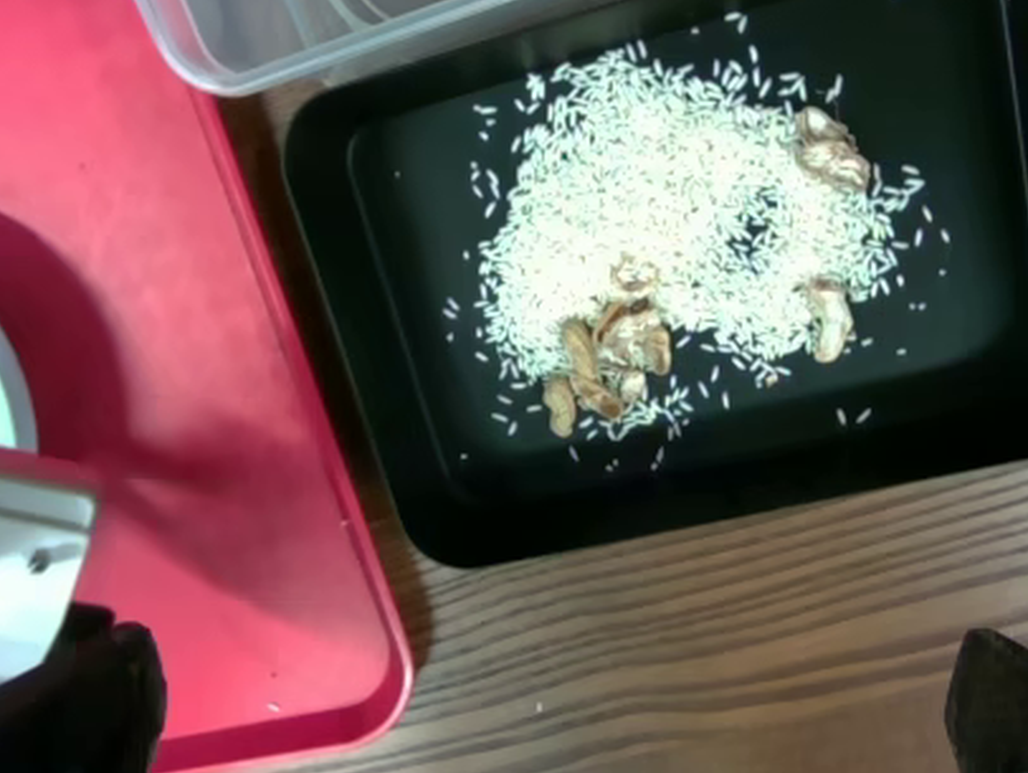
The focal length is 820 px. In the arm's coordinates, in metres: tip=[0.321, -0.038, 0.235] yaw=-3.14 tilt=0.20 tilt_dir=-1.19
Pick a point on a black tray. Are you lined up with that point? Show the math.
Black tray: pixel (963, 54)
Where the gripper would land: (602, 309)
Offset right in the picture ≈ 0.126 m
Offset up in the picture ≈ 0.095 m
Picture right, in the arm's axes = (cos(yaw), sin(yaw)) = (cos(-3.14), sin(-3.14)) = (-1.000, -0.002)
Picture up, in the arm's axes = (-sin(yaw), cos(yaw)) = (0.002, -1.000)
Move = offset right · picture right + offset up · picture up = 0.126 · (-1.000, -0.002) + 0.095 · (0.002, -1.000) = (-0.126, -0.095) m
New position = tip + move = (0.321, -0.038) + (-0.126, -0.095) = (0.195, -0.133) m
Length of the move = √((-0.126)² + (-0.095)²) = 0.158 m
Lined up (within 0.02 m)? 0.158 ≥ 0.02, so no
